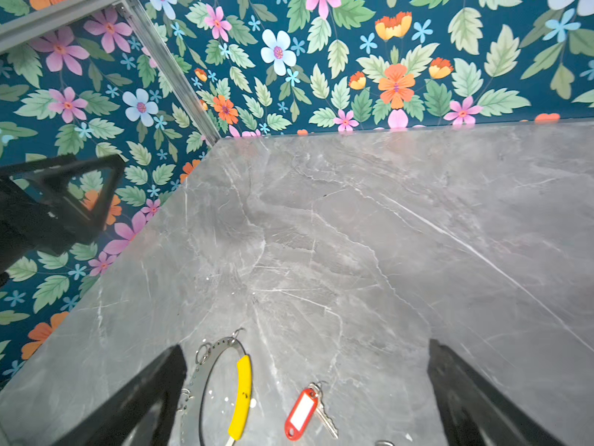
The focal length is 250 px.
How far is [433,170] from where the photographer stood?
16.76 inches

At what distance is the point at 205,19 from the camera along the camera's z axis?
573 millimetres

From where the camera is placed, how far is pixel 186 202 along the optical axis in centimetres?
65.0

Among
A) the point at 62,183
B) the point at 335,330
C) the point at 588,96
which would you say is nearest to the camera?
the point at 62,183

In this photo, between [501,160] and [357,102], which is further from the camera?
[357,102]

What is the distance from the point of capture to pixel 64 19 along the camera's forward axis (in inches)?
20.50

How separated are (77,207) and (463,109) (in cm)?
60.7

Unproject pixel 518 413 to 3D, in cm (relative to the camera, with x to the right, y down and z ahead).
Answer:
(5.7, 4.6, 6.4)

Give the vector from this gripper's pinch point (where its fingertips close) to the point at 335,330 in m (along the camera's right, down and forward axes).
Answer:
(0.048, 0.082, 0.228)

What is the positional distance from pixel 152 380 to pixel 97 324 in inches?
21.79

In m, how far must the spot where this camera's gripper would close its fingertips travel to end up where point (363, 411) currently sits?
0.228

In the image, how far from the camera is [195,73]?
702mm

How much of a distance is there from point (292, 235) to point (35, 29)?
62.0cm

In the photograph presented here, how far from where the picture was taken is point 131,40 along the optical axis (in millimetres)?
645

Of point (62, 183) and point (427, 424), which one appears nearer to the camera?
point (62, 183)

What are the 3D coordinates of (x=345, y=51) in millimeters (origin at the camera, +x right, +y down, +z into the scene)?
(99, -326, 492)

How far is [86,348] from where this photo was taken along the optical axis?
1.530 feet

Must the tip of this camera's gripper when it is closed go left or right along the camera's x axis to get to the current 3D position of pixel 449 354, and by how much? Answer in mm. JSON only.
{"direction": "right", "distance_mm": 47}

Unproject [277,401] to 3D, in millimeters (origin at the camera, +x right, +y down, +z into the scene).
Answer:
(-21, 195, 300)

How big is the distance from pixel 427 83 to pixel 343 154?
200 mm

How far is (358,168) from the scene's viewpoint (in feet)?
1.623

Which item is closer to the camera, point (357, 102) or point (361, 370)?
point (361, 370)

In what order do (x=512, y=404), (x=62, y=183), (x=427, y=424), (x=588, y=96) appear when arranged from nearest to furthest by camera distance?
(x=512, y=404), (x=62, y=183), (x=427, y=424), (x=588, y=96)

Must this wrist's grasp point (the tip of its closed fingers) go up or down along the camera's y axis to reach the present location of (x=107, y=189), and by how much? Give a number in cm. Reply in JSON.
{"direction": "up", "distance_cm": 8.0}

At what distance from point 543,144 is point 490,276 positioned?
25.2 centimetres

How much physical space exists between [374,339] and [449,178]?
275mm

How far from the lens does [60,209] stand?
22.4 centimetres
